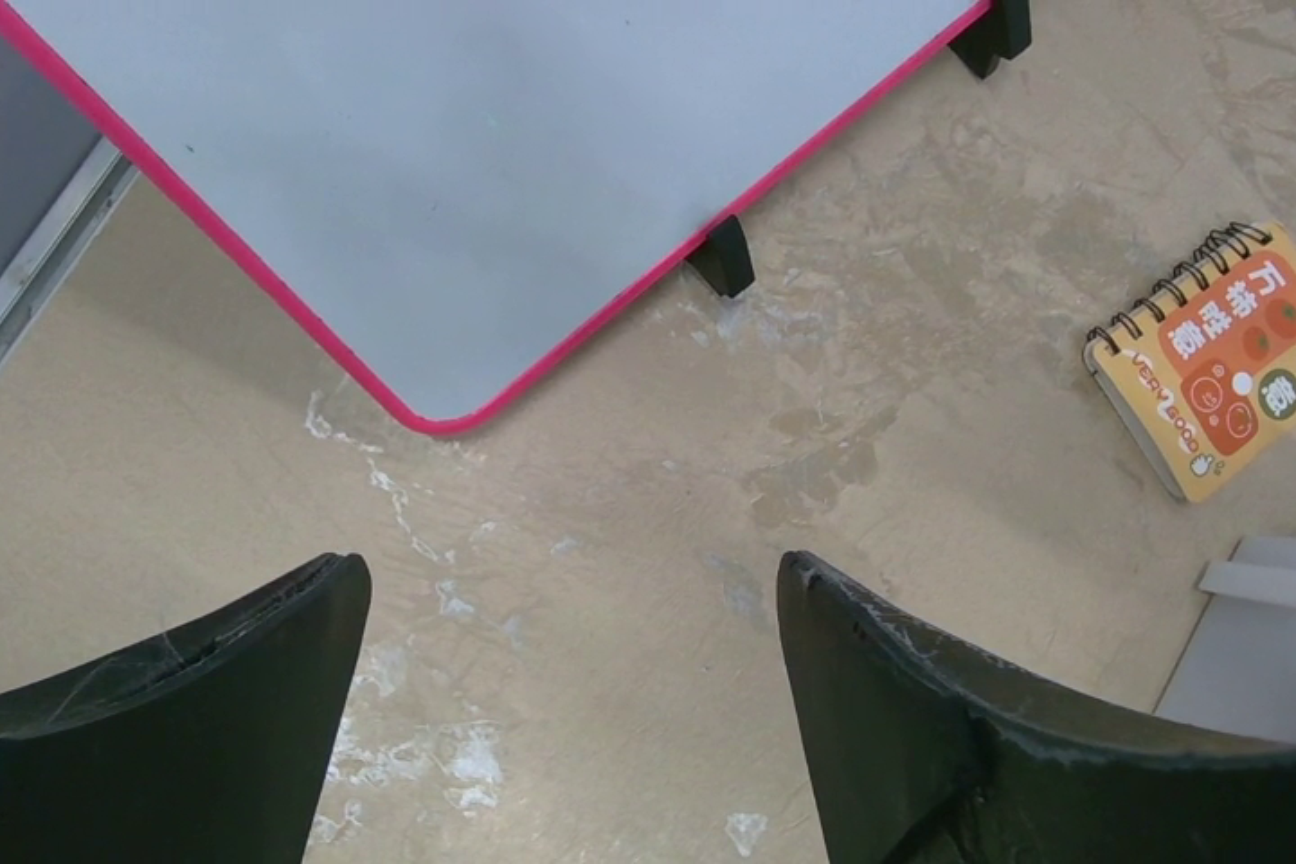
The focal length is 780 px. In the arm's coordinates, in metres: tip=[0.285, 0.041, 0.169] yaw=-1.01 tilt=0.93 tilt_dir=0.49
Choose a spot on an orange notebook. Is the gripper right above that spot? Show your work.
Orange notebook: pixel (1219, 360)
Where the gripper would land: (550, 542)
Gap right in the picture: about 0.278 m
Gap up in the picture: about 0.074 m
Picture right, in the arm's axes = (cos(yaw), sin(yaw)) = (cos(-1.01), sin(-1.01)) = (0.532, -0.847)
Picture up, in the arm's axes = (-sin(yaw), cos(yaw)) = (0.847, 0.532)
Move = gap right * picture right + gap up * picture up = 0.278 * (0.532, -0.847) + 0.074 * (0.847, 0.532) = (0.211, -0.196) m
Target = tip + move = (0.285, 0.041) + (0.211, -0.196) = (0.496, -0.155) m
Length of the move = sqrt(0.211^2 + (-0.196)^2) = 0.288 m
Lined up (within 0.02 m)? 0.288 >= 0.02, so no
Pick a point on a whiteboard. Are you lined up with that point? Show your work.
Whiteboard: pixel (452, 162)
Where the gripper would land: (550, 542)
Gap right in the picture: about -0.032 m
Gap up in the picture: about 0.113 m
Picture right, in the arm's axes = (cos(yaw), sin(yaw)) = (cos(-1.01), sin(-1.01)) = (0.532, -0.847)
Picture up, in the arm's axes = (-sin(yaw), cos(yaw)) = (0.847, 0.532)
Move = gap right * picture right + gap up * picture up = -0.032 * (0.532, -0.847) + 0.113 * (0.847, 0.532) = (0.079, 0.087) m
Target = tip + move = (0.285, 0.041) + (0.079, 0.087) = (0.364, 0.128) m
Length of the move = sqrt(0.079^2 + 0.087^2) = 0.118 m
Lined up (within 0.02 m)? 0.118 >= 0.02, so no
